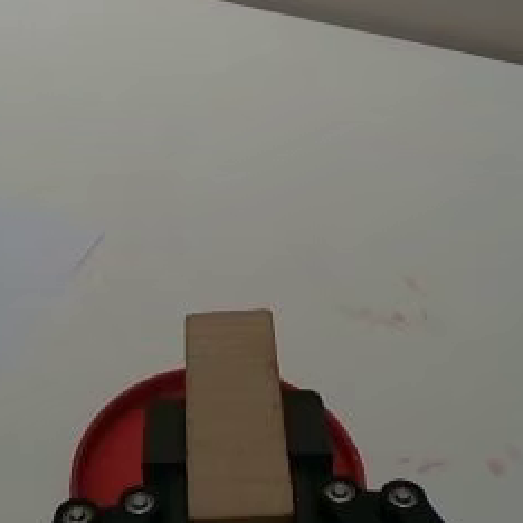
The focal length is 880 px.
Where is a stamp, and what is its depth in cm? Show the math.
Location: (235, 430)
Endpoints: (186, 455), (289, 451)
Size in the image = sqrt((289 - 186)^2 + (455 - 451)^2) = 103 px
Real size ≈ 1.8 cm
Distance from the camera = focal length * real size / size in the image = 880 * 1.8 / 103 = 15.4 cm
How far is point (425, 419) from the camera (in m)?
0.24
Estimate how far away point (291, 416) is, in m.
0.16
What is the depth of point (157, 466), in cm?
15.2
